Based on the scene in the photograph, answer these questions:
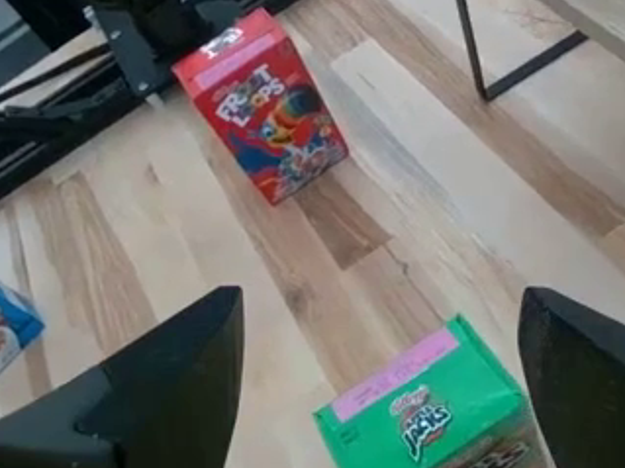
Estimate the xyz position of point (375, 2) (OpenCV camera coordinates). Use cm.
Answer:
(5.7, -21.1, 56.8)

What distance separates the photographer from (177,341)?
8.3 cm

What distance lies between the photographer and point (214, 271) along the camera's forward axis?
47.2 cm

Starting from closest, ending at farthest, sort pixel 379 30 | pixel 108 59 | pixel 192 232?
pixel 192 232 → pixel 379 30 → pixel 108 59

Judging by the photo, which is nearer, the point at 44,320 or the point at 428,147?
the point at 428,147

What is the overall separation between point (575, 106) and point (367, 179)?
15.3cm

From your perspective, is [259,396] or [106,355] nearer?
[259,396]

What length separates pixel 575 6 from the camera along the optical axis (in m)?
0.279

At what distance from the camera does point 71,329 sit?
492 mm

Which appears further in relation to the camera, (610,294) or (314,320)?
(314,320)

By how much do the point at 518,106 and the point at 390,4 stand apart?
0.176 meters

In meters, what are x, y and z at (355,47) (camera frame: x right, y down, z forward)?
(0.038, -0.162, 0.545)

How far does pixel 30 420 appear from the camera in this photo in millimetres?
64

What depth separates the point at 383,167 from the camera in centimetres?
46.5

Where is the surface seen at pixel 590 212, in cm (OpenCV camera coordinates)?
(17.2, -1.3, 38.7)

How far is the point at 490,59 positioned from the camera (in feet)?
1.578

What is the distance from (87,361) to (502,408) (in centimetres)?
33.7

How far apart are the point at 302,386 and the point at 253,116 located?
177 mm

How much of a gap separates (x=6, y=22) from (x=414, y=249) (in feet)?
7.652

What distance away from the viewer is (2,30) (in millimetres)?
2270

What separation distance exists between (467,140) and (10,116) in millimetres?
400

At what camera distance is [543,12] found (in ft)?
1.597

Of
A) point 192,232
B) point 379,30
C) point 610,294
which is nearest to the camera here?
point 610,294
